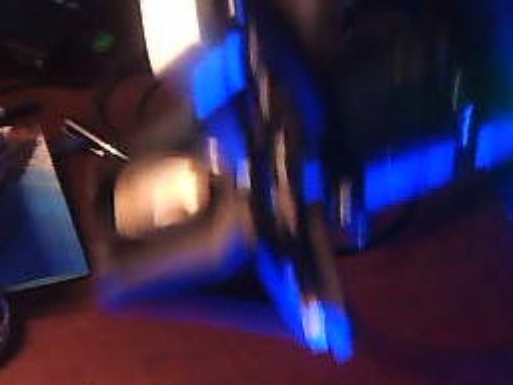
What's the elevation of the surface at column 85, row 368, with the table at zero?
roughly 0.0 centimeters
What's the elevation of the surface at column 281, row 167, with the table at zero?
roughly 26.1 centimeters
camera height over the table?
roughly 49.4 centimeters
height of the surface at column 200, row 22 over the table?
roughly 31.8 centimeters
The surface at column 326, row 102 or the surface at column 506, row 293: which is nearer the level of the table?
the surface at column 506, row 293
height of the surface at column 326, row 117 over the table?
roughly 26.6 centimeters
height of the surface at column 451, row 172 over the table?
roughly 25.1 centimeters
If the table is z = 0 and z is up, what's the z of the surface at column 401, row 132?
roughly 26.6 centimeters
